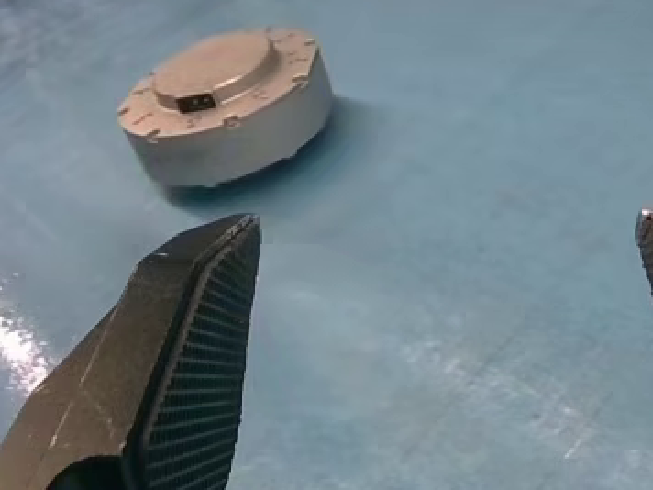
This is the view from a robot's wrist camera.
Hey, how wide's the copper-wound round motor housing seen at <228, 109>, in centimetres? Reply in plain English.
The copper-wound round motor housing seen at <228, 109> has a width of 9.0 cm.

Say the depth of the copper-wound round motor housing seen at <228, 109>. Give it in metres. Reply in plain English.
Seen from the camera, the copper-wound round motor housing seen at <228, 109> lies at a depth of 0.297 m.

